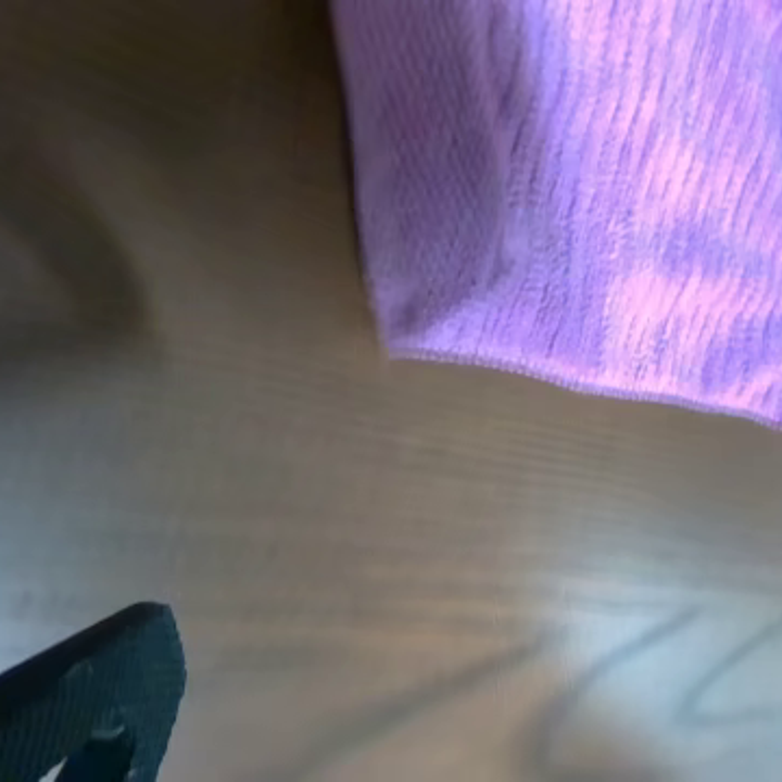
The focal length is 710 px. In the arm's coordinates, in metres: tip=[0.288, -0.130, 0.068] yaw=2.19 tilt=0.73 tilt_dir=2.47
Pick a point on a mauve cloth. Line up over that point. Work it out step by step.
Mauve cloth: at (663, 172)
Spot straight below the gripper: (246, 465)
Error right in the picture: about 0.127 m
Error up in the picture: about 0.066 m
Picture right, in the arm's axes = (cos(yaw), sin(yaw)) = (cos(2.19), sin(2.19)) = (-0.580, 0.814)
Picture up, in the arm's axes = (-sin(yaw), cos(yaw)) = (-0.814, -0.580)
Move = error right * picture right + error up * picture up = 0.127 * (-0.580, 0.814) + 0.066 * (-0.814, -0.580) = (-0.127, 0.065) m
New position = tip + move = (0.288, -0.130) + (-0.127, 0.065) = (0.161, -0.065) m
Length of the move = sqrt((-0.127)^2 + 0.065^2) = 0.143 m
Lined up to begin with (within 0.02 m)? 0.143 >= 0.02, so no
